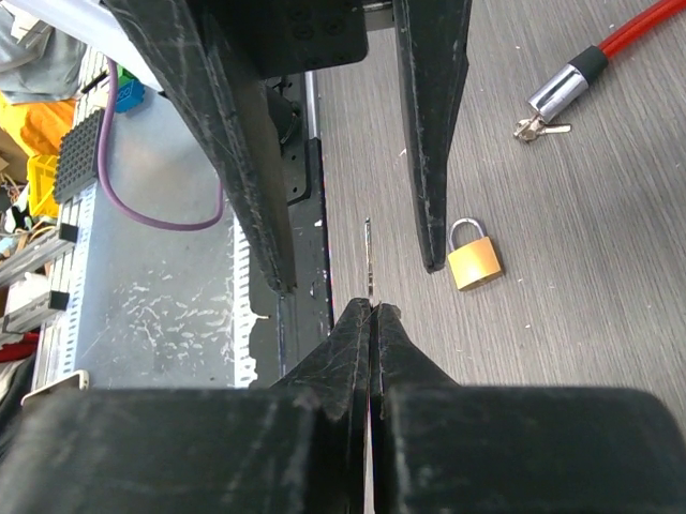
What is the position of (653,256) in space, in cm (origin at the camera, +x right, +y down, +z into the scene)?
(20.2, 0.0, 28.5)

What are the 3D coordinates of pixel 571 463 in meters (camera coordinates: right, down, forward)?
(0.016, 0.014, 0.030)

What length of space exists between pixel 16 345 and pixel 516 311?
911 mm

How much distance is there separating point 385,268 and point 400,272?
0.054 feet

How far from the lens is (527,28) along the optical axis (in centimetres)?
38.4

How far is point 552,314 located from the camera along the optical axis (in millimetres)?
314

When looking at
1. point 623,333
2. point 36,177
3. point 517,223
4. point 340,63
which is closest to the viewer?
point 340,63

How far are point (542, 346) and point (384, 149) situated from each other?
0.236 meters

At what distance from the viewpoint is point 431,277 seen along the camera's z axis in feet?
1.248

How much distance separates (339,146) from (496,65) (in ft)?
0.568

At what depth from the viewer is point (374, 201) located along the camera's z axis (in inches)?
17.25

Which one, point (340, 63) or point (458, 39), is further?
point (340, 63)

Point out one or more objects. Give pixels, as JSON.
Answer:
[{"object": "thin key", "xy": [369, 256]}]

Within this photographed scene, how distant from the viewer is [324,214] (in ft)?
1.558

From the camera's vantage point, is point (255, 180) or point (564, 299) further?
point (564, 299)

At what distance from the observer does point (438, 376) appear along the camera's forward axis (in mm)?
86

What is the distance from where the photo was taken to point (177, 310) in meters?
0.575

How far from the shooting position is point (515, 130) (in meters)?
0.364
